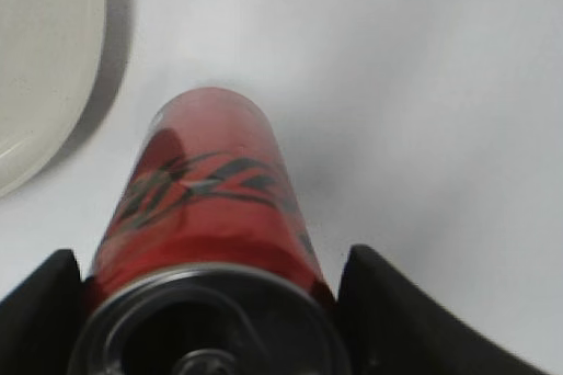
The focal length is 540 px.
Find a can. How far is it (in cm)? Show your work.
Location: (208, 359)
Edges: (92, 275), (321, 275)
Apparent size = 321 - 92 = 229 px
Physical size ≈ 4.5 cm
Distance = focal length · physical size / apparent size = 540 · 4.5 / 229 = 10.6 cm
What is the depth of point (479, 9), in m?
0.240
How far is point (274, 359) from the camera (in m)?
0.100
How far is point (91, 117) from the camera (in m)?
0.259
